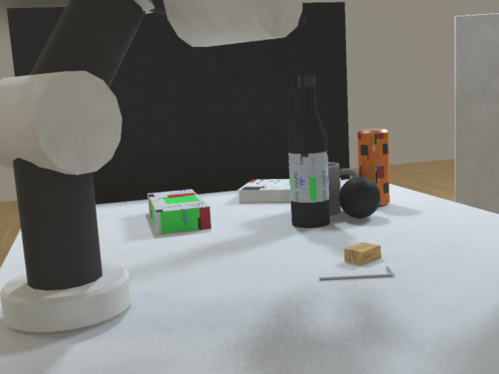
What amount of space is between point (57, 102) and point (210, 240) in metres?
0.39

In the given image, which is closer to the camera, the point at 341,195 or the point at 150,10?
the point at 150,10

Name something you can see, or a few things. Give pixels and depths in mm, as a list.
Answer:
- bottle (308, 160): 885 mm
- block (362, 253): 701 mm

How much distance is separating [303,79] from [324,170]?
0.14m

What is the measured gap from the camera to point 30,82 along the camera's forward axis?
53.6cm

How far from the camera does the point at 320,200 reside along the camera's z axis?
897 mm

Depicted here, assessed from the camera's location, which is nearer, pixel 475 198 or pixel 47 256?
pixel 47 256

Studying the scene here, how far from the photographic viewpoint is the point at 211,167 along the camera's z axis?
1381 mm

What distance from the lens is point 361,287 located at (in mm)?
627

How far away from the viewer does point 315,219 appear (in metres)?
0.90

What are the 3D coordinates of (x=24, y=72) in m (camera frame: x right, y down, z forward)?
(-0.477, -0.242, 1.246)

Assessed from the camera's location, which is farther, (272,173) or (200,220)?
(272,173)

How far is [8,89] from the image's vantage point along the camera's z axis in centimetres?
54.9

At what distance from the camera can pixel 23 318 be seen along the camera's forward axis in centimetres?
54.6

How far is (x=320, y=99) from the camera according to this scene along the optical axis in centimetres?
142.8

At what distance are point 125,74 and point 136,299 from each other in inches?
30.81

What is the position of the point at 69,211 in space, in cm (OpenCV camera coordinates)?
(-17.1, 2.3, 55.8)

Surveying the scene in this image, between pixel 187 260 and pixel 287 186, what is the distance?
0.42 meters
